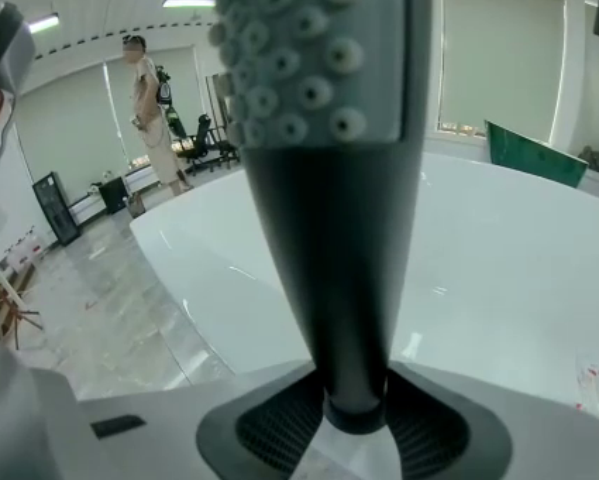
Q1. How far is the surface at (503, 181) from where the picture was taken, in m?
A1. ~0.45 meters

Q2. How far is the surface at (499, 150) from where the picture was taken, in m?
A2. ~1.61 meters

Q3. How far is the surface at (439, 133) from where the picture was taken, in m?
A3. ~2.51 meters

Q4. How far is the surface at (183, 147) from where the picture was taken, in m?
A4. ~3.97 meters

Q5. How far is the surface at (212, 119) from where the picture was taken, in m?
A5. ~4.08 meters

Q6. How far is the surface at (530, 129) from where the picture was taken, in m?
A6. ~1.60 meters

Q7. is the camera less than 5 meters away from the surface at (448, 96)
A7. Yes

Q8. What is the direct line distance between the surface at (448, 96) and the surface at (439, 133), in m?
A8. ~0.58 meters

